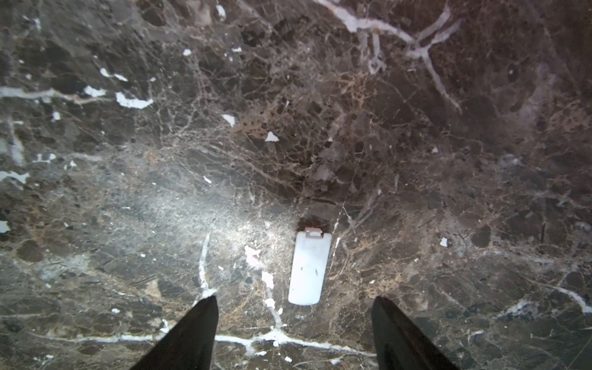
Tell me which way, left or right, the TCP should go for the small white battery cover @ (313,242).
Right
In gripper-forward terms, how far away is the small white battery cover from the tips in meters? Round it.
0.05 meters
